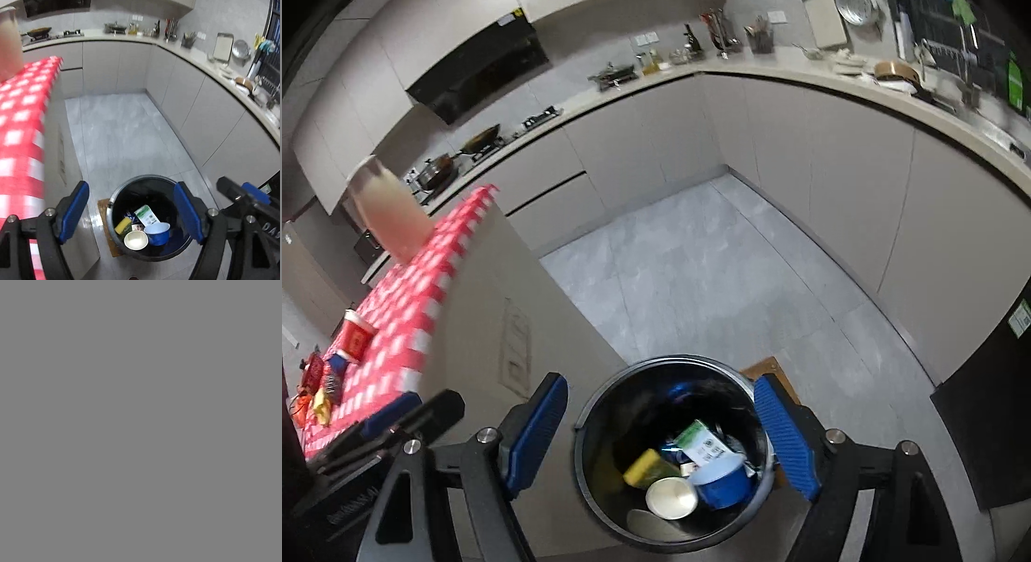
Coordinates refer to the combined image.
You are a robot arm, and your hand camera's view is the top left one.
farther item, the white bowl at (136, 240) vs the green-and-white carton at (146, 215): The green-and-white carton.
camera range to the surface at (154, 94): 179.5 cm.
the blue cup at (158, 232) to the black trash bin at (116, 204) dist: 18.6 cm.
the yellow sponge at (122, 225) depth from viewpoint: 39.5 cm.
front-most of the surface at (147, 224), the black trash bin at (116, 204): The black trash bin at (116, 204).
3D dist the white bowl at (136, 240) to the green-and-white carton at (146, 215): 9.9 cm.
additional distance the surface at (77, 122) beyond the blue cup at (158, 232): 101.7 cm.
